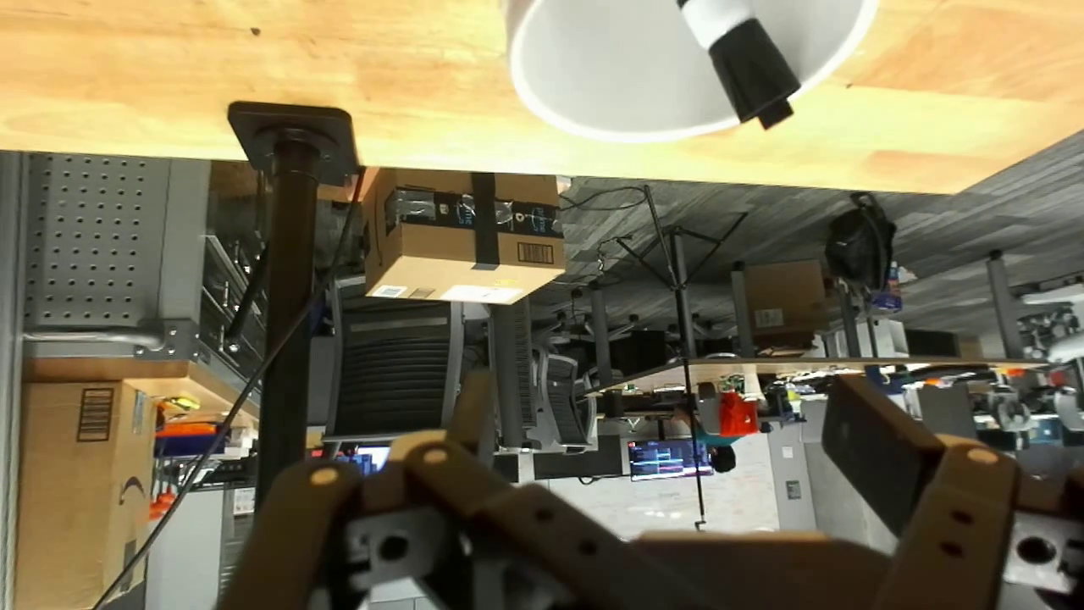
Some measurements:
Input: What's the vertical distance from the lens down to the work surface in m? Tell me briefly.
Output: The camera is 0.21 metres above the work surface.
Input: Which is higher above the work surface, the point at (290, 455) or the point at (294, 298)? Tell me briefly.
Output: Of the point at (290, 455) and the point at (294, 298), the point at (290, 455) is higher.
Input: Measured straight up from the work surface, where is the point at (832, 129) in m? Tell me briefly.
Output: The point at (832, 129) is 0.00 metres above the work surface.
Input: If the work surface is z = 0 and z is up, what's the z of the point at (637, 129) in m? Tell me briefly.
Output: The point at (637, 129) is 0.11 metres above the work surface.
